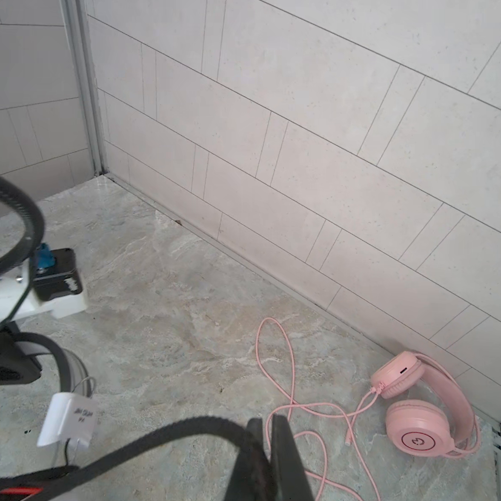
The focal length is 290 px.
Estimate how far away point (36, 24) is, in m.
0.567
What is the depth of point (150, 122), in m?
0.675
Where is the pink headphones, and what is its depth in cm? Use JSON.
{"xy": [419, 434], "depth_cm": 47.6}
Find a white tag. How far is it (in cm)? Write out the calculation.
Pixel: (70, 422)
Endpoints: (46, 416), (93, 431)
Size in the image = √((93 − 46)² + (431 − 416)²) = 49 px
Physical size ≈ 4.0 cm
Distance = focal length × physical size ÷ size in the image = 290 × 4.0 ÷ 49 = 23.7 cm
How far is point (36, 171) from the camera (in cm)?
70.0
